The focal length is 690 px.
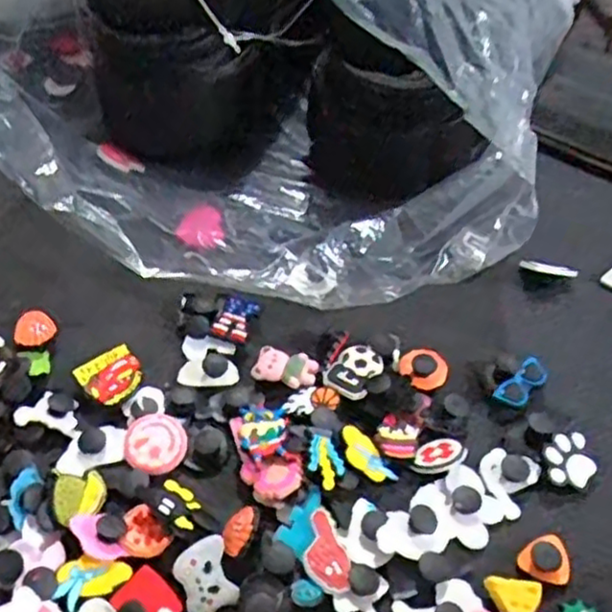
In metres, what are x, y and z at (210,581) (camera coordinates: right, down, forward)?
(-0.035, 0.102, 0.255)

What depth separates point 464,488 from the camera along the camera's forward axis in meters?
0.286

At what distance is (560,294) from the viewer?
368mm

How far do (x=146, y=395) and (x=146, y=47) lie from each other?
0.647 ft

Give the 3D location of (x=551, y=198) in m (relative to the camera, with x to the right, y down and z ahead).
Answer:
(0.158, -0.069, 0.450)

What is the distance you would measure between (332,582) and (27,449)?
138 millimetres

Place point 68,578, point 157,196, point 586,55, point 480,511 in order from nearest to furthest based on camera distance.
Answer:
point 68,578 < point 480,511 < point 157,196 < point 586,55

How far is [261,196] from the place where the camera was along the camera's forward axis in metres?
0.406

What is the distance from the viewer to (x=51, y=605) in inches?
9.57

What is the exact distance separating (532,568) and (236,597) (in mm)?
114

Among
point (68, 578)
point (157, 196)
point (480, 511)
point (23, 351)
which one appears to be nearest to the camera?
point (68, 578)

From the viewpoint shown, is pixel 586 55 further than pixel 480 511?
Yes

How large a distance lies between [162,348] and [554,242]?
294mm

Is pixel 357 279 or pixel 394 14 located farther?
pixel 357 279

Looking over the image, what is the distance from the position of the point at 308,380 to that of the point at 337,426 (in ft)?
0.088

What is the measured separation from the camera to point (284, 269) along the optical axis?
34.1 cm

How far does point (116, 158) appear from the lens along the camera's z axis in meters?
0.409

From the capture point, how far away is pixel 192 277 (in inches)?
13.41

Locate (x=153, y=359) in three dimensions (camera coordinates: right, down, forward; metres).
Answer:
(-0.073, 0.025, 0.327)

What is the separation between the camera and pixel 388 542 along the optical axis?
0.265 meters

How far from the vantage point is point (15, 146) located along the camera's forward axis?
0.332 metres

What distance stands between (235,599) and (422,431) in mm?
107

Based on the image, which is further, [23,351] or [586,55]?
[586,55]
